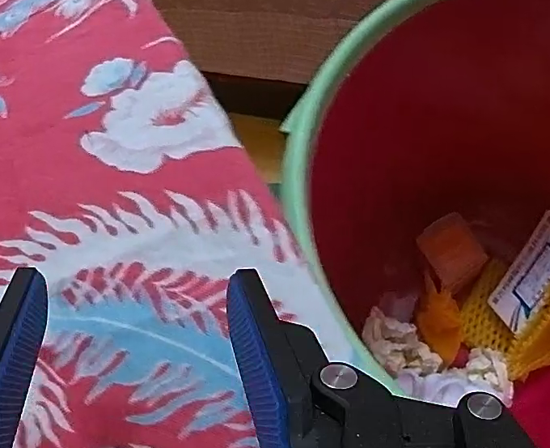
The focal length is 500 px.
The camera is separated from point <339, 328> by 14.8 cm.
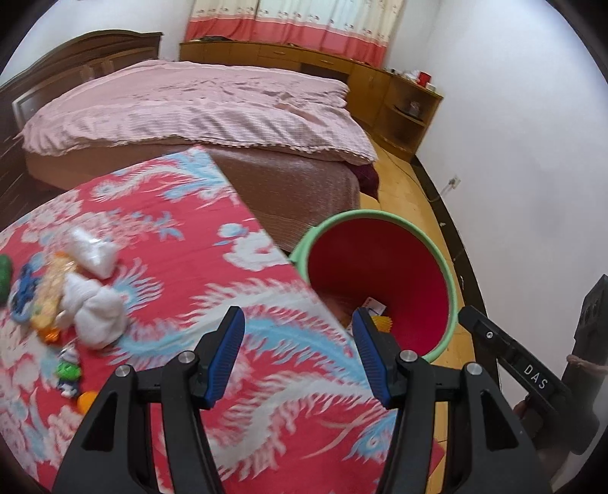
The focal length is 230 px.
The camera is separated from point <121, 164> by 58.9 cm.
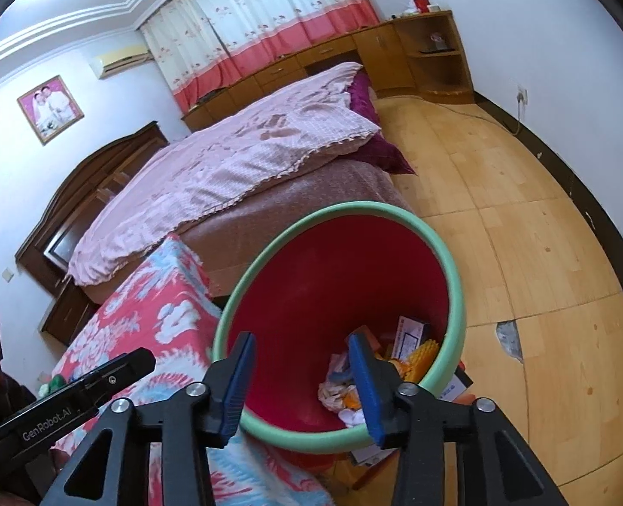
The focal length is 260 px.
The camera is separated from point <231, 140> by 114.2 cm.
